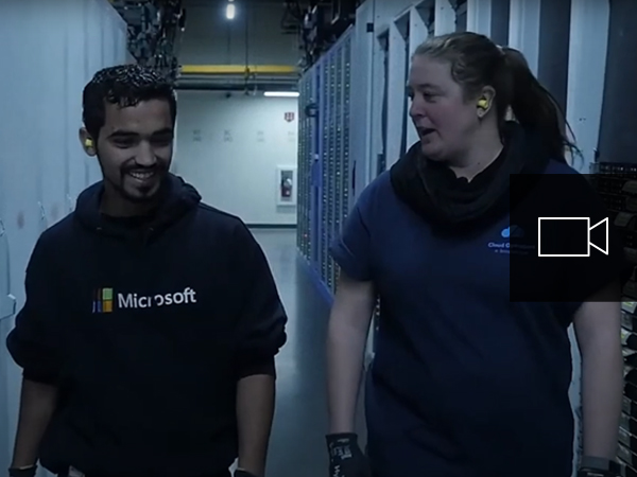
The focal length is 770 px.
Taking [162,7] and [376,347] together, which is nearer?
[376,347]

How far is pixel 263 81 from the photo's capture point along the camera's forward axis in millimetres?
13039

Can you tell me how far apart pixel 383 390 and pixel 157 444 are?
1.45 feet

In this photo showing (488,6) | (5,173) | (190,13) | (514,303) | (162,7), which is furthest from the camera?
(190,13)

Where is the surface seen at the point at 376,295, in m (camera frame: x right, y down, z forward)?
(0.12, 0.12, 1.57)

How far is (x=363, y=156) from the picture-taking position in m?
5.08

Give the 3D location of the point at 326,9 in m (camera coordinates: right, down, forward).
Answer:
(0.08, -2.25, 7.57)

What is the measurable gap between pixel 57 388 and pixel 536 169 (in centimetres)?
97

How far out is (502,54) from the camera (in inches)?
57.4

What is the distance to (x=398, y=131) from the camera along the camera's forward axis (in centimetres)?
445

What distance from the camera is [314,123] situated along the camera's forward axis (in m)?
8.13

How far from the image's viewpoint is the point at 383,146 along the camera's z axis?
4750 millimetres

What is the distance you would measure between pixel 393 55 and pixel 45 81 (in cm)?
220

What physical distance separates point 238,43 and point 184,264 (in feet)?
40.4

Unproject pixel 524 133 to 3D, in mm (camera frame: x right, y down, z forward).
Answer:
(395, -202, 1477)

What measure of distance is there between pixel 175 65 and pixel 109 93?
344 inches

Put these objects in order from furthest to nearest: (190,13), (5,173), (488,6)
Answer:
1. (190,13)
2. (488,6)
3. (5,173)

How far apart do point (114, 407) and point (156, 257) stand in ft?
0.88

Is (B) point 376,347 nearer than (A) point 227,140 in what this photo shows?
Yes

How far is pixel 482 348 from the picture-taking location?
138 cm

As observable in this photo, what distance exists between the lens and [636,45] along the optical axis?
7.35 feet

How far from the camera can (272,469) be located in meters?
3.38

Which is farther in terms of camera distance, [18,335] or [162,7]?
[162,7]
